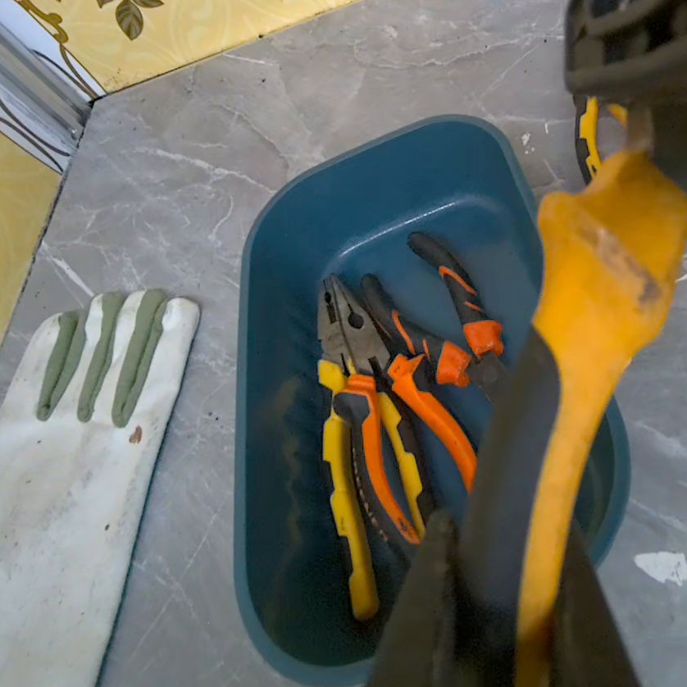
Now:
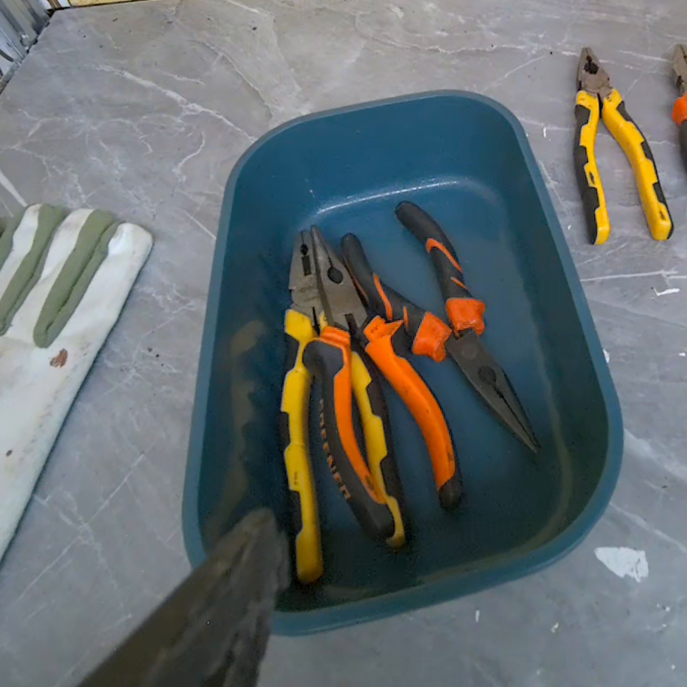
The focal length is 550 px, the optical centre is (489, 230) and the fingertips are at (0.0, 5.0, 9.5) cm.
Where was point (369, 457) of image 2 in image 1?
[407, 494]
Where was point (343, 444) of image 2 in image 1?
[376, 489]
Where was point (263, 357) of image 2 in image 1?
[302, 410]
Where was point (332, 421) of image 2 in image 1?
[364, 469]
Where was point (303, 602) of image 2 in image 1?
[359, 643]
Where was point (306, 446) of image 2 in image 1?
[349, 491]
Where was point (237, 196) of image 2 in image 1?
[253, 261]
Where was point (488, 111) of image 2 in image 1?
[473, 129]
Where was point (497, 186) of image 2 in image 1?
[501, 198]
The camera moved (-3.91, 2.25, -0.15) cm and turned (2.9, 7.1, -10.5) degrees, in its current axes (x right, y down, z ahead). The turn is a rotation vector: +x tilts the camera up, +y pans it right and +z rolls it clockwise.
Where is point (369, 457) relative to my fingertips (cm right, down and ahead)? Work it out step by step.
In image 1: (407, 494)
Lens distortion: small
Corrected for the turn = (407, 494) rotated by (-2.9, -7.1, 10.5) degrees = (280, 511)
Disparity in x = 280 − 369 = -89 px
Pixels from centre = 280 − 489 = -209 px
Depth = (focal length × move right − pixels from centre × move ahead) ÷ disparity = (550 × (-3.91) − (-209) × (-0.15)) ÷ (-89) = (-2150.5 − 31.35) ÷ (-89) = -2181.85 ÷ (-89) = 24.5 cm
Right of the camera ≈ -5.3 cm
Down from the camera ≈ 9.5 cm
From the fingertips = (right, down, depth) − fingertips = (-5.3, 9.5, 24.5) − (0.0, 5.0, 9.5) = (-5.3, 4.5, 15.0) cm
Would the fingertips close on that exact spot? no
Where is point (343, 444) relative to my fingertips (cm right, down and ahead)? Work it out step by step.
In image 1: (376, 489)
Lens distortion: small
Corrected for the turn = (376, 489) rotated by (-2.9, -7.1, 10.5) degrees = (247, 502)
Disparity in x = 247 − 343 = -96 px
Pixels from centre = 247 − 489 = -242 px
Depth = (focal length × move right − pixels from centre × move ahead) ÷ disparity = (550 × (-3.91) − (-242) × (-0.15)) ÷ (-96) = (-2150.5 − 36.3) ÷ (-96) = -2186.8 ÷ (-96) = 22.8 cm
Right of the camera ≈ -6.0 cm
Down from the camera ≈ 8.3 cm
From the fingertips = (right, down, depth) − fingertips = (-6.0, 8.3, 22.8) − (0.0, 5.0, 9.5) = (-6.0, 3.3, 13.3) cm
Would the fingertips close on that exact spot? no
